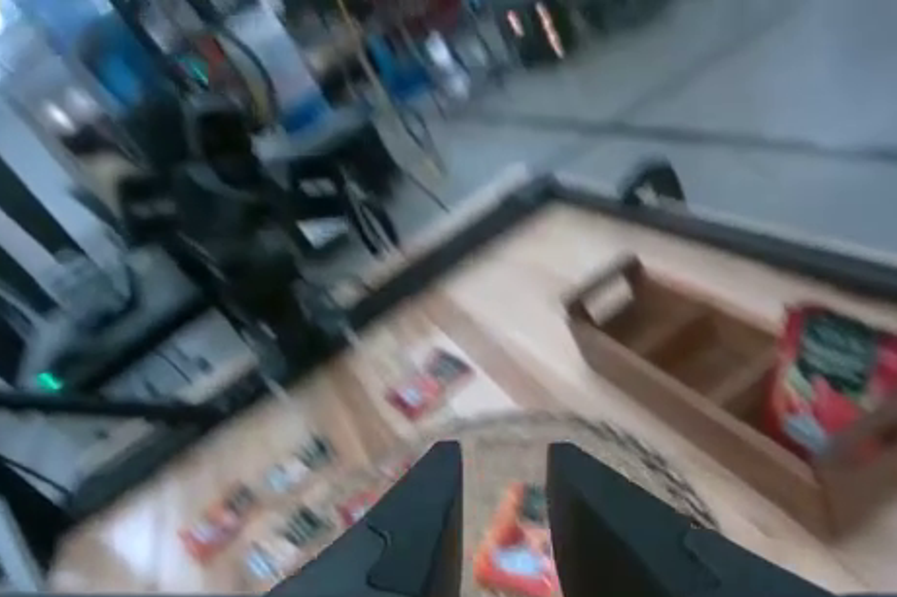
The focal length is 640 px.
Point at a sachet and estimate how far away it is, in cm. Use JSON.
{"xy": [831, 370], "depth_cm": 32.8}
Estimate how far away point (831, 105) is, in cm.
244.7
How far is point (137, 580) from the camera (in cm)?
58.8
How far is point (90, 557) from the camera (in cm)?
66.4
